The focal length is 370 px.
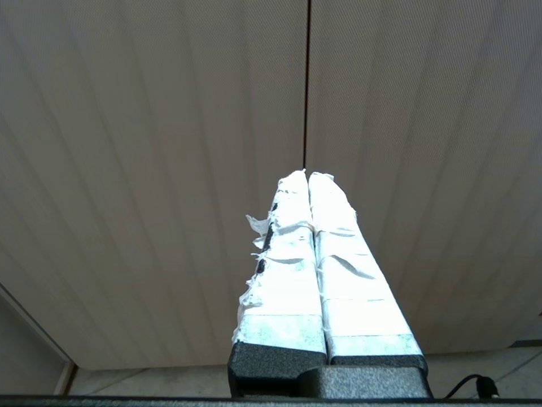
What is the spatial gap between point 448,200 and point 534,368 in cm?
67.9

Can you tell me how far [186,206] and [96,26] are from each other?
10.67 inches

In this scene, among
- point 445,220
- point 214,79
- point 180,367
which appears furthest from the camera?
point 180,367

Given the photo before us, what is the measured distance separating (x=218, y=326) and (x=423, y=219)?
1.646ft

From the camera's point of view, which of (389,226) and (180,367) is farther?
(180,367)

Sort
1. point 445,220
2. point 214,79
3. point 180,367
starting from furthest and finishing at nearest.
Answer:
point 180,367, point 445,220, point 214,79

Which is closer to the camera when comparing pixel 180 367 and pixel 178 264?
pixel 178 264

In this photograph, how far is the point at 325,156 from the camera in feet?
1.719

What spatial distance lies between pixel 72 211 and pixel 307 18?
0.449m

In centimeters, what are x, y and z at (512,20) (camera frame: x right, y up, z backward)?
(27.1, 20.5, -40.6)

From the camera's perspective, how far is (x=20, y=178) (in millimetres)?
535

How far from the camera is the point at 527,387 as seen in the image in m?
0.899

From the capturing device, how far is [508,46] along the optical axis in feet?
1.395

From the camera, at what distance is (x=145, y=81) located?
17.47 inches

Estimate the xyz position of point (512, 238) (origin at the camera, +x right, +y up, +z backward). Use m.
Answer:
(0.438, -0.063, -0.651)

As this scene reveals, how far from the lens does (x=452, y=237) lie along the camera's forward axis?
2.113 ft

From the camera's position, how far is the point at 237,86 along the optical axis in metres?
0.451

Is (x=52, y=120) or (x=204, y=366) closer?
(x=52, y=120)

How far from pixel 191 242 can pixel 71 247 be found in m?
0.209

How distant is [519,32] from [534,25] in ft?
0.052

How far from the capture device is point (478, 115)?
485mm

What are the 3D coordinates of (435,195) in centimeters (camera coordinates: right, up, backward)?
(26.1, 1.3, -57.8)

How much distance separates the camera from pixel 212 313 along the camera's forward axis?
0.792 meters
